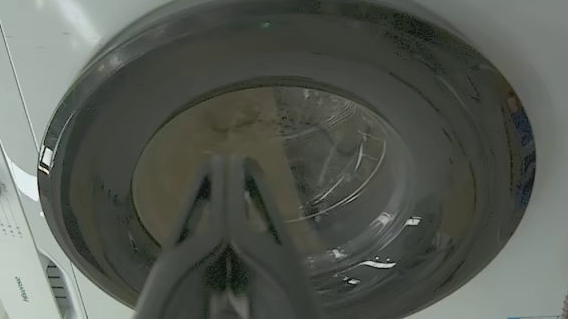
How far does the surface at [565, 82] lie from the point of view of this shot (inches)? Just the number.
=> 18.7
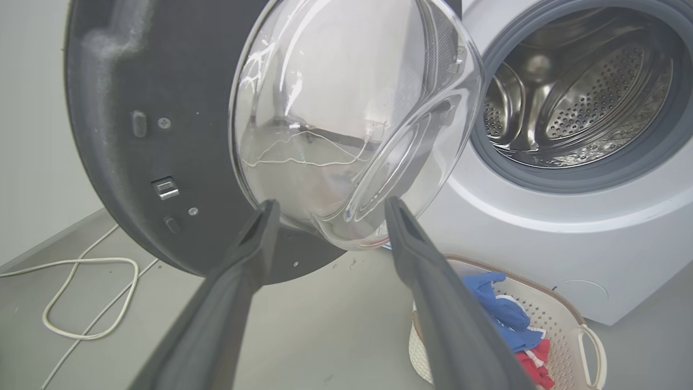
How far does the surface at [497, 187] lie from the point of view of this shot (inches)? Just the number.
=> 21.6
